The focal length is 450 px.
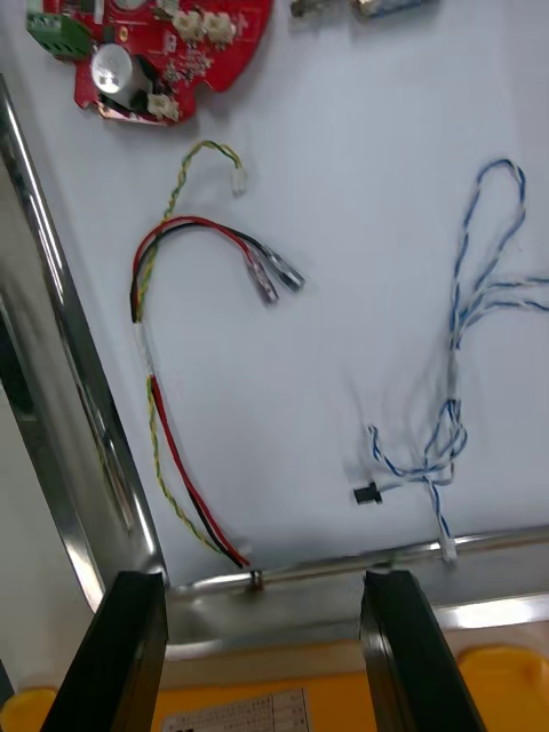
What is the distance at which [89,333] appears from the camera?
19.7 centimetres

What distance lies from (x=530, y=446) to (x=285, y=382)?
104 millimetres

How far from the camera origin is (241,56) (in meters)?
0.151

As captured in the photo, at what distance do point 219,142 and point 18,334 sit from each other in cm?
10.7

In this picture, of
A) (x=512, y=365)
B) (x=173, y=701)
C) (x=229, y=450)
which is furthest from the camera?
(x=173, y=701)

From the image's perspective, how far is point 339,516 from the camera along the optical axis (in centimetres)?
20.2

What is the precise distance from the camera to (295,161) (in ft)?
0.560

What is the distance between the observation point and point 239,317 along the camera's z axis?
0.612 ft

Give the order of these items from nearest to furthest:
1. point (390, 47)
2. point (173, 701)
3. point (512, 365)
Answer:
1. point (390, 47)
2. point (512, 365)
3. point (173, 701)

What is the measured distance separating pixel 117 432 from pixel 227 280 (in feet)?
0.280

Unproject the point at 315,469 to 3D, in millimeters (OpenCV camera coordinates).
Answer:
(22, 46, 198)

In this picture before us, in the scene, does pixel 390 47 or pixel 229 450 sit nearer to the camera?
pixel 390 47

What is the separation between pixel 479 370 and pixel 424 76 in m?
0.111

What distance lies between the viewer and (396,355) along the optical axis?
0.183m

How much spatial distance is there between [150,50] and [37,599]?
0.263 m

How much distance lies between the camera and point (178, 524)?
21.2cm

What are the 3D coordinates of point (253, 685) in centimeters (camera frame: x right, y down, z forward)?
(-0.6, 16.4, 22.8)

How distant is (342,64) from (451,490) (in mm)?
173

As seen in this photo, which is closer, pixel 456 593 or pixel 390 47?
pixel 390 47

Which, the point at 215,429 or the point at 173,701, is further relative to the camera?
the point at 173,701

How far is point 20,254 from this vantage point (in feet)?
0.581

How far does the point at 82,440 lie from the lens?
194 millimetres

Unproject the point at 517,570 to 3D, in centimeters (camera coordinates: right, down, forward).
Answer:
(10.3, 8.3, 18.1)
